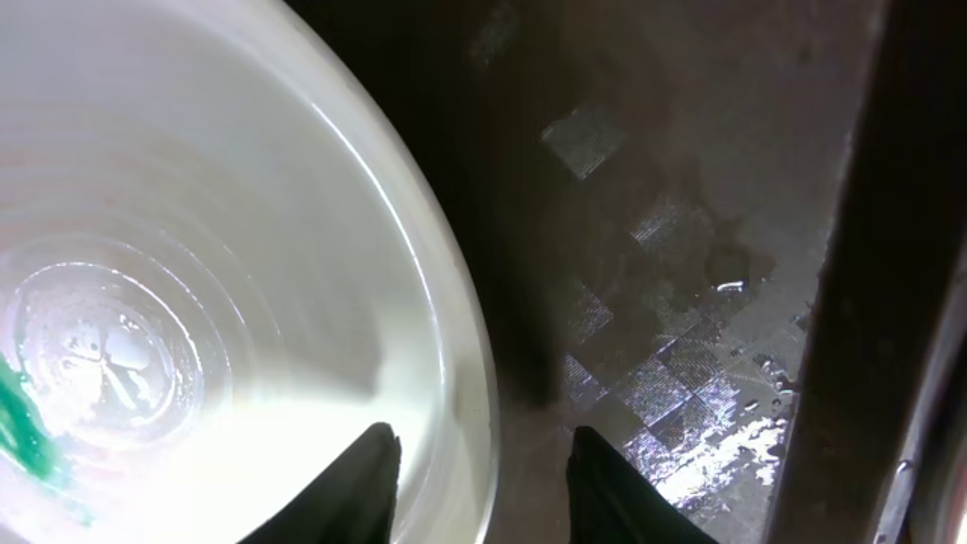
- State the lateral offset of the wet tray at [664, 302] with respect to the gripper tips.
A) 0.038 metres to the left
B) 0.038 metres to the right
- B
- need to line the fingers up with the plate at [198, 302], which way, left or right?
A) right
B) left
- B
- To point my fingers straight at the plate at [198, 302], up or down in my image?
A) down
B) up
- B
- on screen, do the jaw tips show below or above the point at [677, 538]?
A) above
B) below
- A
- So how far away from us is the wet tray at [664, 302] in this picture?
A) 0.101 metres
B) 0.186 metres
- A
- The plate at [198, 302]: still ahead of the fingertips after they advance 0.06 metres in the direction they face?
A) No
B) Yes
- A
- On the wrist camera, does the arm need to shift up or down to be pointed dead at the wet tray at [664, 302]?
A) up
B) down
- A
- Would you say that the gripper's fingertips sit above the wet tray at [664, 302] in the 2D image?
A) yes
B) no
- B
